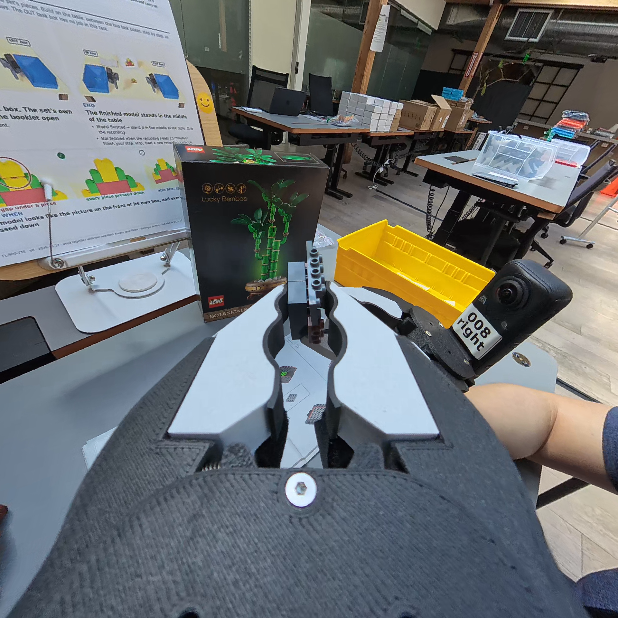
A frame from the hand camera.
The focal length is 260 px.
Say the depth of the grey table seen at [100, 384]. 0.35 m from the camera.
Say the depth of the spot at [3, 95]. 0.26 m from the camera.
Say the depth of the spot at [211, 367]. 0.08 m from the camera.
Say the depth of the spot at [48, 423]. 0.31 m from the camera.
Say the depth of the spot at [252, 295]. 0.46 m from the camera.
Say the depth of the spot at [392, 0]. 4.98 m from the camera.
